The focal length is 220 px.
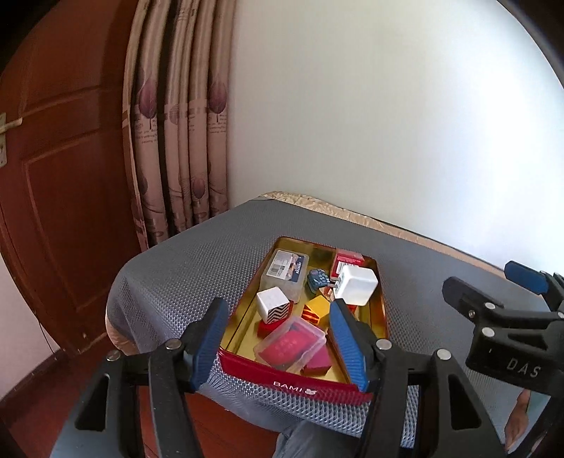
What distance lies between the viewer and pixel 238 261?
386 mm

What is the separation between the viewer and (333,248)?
356 mm

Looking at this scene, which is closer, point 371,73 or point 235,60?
point 371,73

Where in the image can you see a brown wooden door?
(63,159)

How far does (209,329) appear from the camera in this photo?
8.6 cm

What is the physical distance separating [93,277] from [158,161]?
53.0 centimetres

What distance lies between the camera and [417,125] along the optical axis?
455 mm

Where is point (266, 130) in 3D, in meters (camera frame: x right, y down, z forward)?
(-0.043, -0.410, 0.711)

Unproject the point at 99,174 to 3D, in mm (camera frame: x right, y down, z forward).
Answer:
(-632, -242, 543)

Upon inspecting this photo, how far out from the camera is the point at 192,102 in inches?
24.36

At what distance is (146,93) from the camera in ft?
1.51

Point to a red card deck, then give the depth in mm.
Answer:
(290, 345), 218 mm

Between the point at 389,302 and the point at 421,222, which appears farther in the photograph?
the point at 421,222

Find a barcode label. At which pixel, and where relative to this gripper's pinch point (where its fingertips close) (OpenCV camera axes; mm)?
[284, 274], offset (10, 10, 176)

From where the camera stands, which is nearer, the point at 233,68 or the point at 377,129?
the point at 377,129

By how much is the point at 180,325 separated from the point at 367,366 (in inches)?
10.43

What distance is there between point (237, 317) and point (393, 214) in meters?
0.59

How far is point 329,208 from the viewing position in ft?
2.13

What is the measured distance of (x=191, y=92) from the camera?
1.959 ft

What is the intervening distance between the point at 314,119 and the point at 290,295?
576 mm

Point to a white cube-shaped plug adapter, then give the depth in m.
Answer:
(355, 284), 0.268 m
